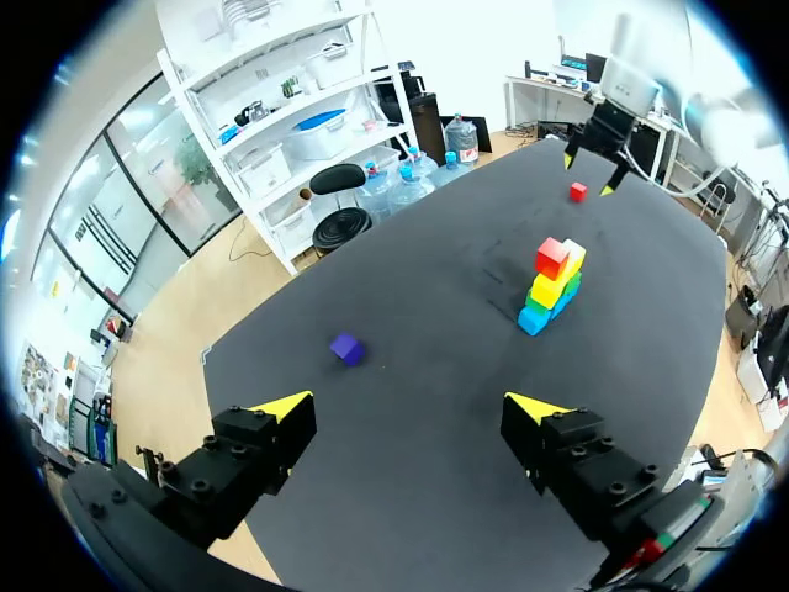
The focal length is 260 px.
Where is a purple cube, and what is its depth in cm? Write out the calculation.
Pixel: (345, 349)
Endpoints: (336, 338), (361, 360)
Span in the image = sqrt((361 - 336)^2 + (360 - 338)^2) = 33 px
Real span ≈ 4.5 cm
Distance from the camera = focal length * real span / span in the image = 260 * 4.5 / 33 = 35.5 cm
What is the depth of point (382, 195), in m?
1.308
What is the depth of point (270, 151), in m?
1.052
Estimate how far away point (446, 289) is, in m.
0.388
